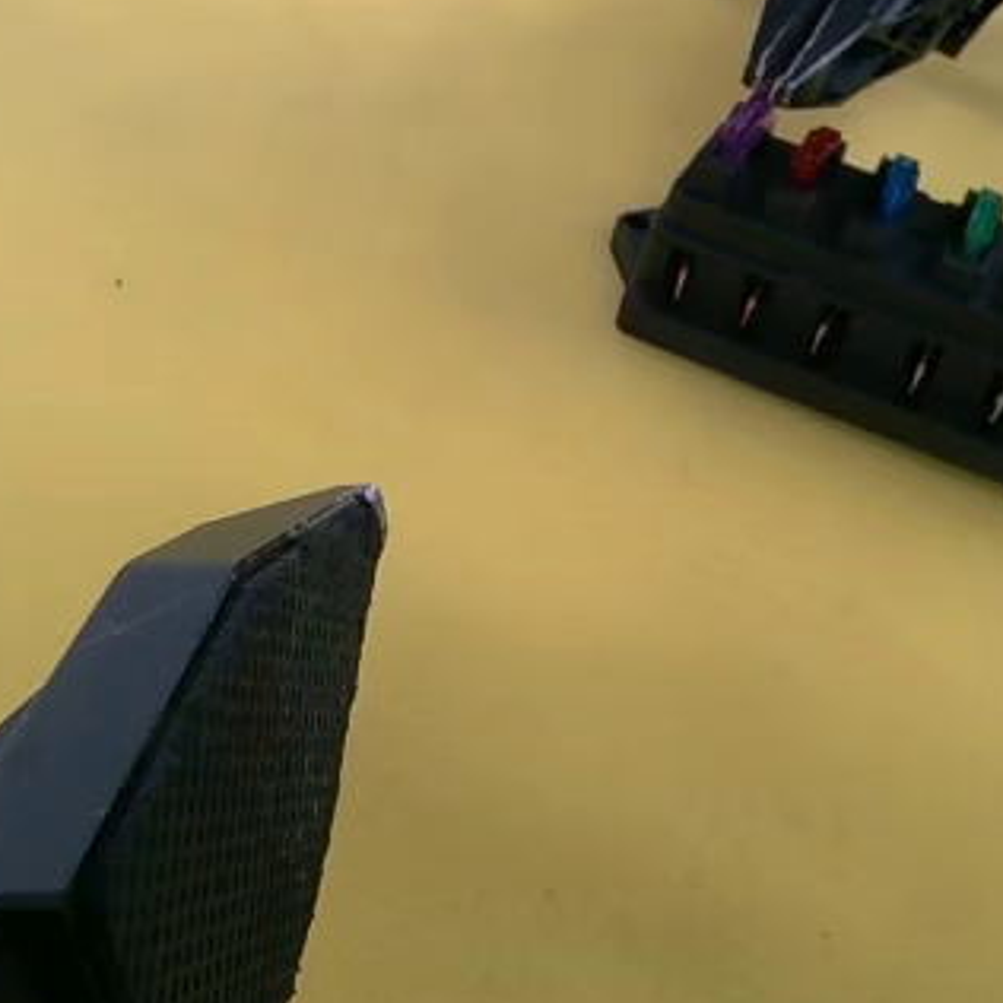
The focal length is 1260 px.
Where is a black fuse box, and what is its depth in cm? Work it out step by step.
Pixel: (849, 296)
Endpoints: (855, 424), (942, 203)
Apparent span = sqrt((942 - 855)^2 + (424 - 203)^2) = 238 px
Real span ≈ 4.5 cm
Depth = focal length * real span / apparent span = 1260 * 4.5 / 238 = 23.8 cm
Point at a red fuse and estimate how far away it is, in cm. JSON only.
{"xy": [823, 147], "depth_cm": 23.1}
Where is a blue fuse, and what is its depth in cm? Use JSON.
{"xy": [899, 169], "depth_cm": 23.0}
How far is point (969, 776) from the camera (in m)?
0.194
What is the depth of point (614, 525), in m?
0.214
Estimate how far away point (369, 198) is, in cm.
26.0
